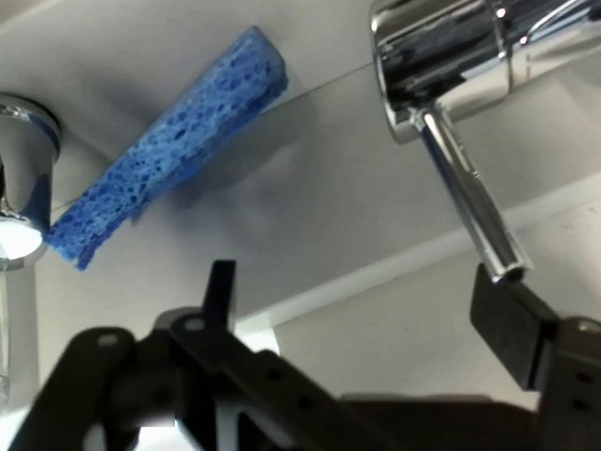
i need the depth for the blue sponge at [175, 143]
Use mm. 169 millimetres, roughly.
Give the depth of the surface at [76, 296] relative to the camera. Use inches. Roughly 9.3 inches.
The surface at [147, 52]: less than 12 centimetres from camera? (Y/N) N
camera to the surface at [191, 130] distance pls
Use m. It's 0.166 metres away.
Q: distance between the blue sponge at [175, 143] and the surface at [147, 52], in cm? 6.1 centimetres or so.
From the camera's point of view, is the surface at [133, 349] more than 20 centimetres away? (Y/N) N
